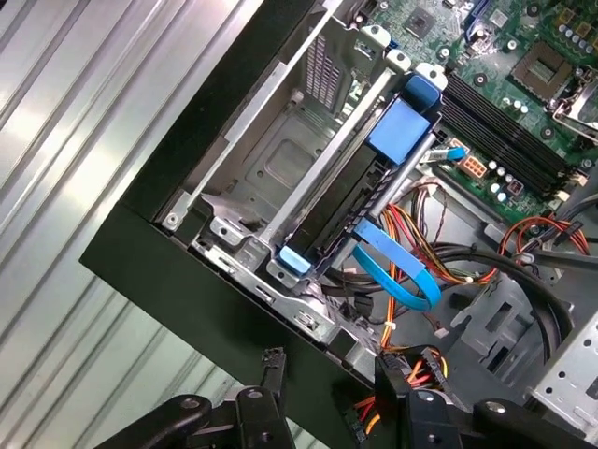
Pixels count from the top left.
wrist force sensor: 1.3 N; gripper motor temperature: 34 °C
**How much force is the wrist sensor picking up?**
The wrist force sensor reads 1.3 N.

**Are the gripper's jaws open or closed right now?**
The gripper is open, with a gap between its two jaws.

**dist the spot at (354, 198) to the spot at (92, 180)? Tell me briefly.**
Just about 0.276m.

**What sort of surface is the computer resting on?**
It is resting on a ridged, silvery metal surface.

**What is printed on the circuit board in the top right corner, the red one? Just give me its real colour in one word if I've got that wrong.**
Green

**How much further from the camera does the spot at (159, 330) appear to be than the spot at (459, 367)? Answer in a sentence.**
The spot at (159, 330) is 0.047m farther back.

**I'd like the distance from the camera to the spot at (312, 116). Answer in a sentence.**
That's 0.341m.

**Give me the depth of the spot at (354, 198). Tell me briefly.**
0.191m or so.

